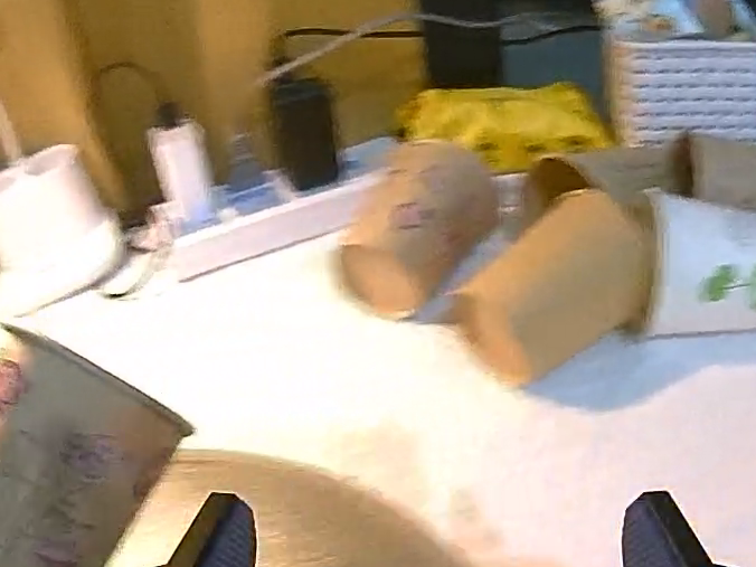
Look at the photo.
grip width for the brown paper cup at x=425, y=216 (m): 0.060
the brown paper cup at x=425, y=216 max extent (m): 0.100
